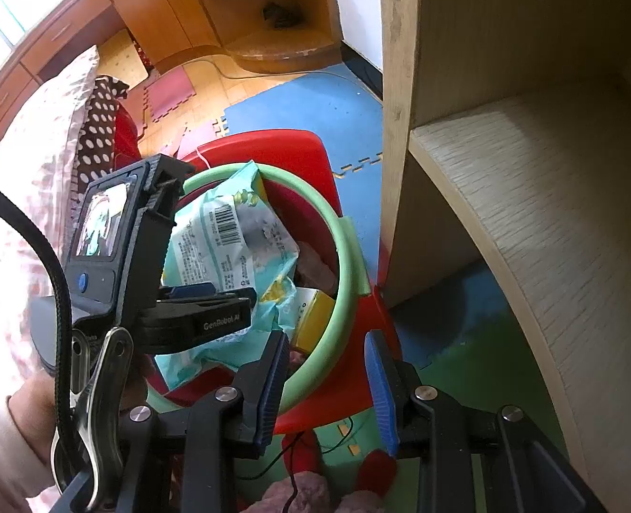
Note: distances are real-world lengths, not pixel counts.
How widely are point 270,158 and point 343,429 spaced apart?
0.652 metres

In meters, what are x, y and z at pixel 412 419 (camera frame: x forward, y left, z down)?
(0.073, -0.028, 0.048)

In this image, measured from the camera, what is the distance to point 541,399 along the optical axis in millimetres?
521

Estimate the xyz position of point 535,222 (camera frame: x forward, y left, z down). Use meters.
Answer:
(0.113, -0.108, -0.017)

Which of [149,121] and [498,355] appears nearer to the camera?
[498,355]

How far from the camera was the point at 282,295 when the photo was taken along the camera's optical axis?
0.229m

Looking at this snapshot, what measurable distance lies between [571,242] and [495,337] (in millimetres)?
639

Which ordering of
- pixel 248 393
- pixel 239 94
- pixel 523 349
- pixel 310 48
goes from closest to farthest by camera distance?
pixel 248 393
pixel 523 349
pixel 310 48
pixel 239 94

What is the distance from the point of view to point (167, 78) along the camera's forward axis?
1393 mm

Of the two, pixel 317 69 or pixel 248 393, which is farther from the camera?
pixel 317 69

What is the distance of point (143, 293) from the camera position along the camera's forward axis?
127 millimetres

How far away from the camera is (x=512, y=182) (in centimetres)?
12.0

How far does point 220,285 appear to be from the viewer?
24.4 cm

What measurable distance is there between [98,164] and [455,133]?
83.2 centimetres

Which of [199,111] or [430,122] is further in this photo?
[199,111]

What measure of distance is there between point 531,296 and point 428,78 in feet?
0.364

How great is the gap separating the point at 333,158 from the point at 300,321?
75.5cm

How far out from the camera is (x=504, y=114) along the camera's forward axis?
0.131 metres

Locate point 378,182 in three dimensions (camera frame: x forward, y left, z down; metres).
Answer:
(0.820, -0.183, -0.216)

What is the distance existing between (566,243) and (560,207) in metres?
0.020

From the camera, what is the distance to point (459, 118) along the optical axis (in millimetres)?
135

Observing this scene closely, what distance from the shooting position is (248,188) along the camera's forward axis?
23.8cm

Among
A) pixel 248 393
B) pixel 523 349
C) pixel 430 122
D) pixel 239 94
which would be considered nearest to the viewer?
pixel 248 393
